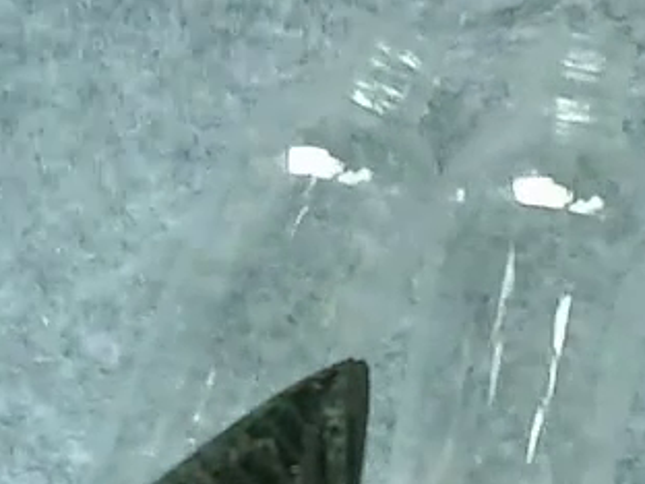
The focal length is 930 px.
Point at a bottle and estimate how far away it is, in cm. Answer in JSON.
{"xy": [521, 369], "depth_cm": 19.3}
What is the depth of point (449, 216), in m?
0.192
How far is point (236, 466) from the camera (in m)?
0.103
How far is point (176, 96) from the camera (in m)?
0.203
